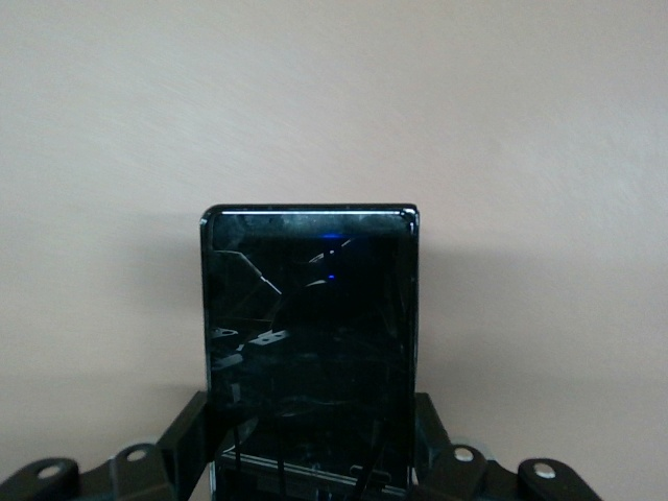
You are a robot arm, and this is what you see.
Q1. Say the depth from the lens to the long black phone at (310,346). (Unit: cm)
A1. ~13.0 cm

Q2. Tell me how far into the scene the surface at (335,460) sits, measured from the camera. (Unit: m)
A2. ~0.135 m

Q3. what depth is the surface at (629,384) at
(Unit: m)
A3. ~0.207 m

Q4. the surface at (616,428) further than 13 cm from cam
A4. Yes

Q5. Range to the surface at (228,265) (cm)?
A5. ~12.9 cm

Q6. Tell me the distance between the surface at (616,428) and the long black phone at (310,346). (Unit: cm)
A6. ~18.5 cm

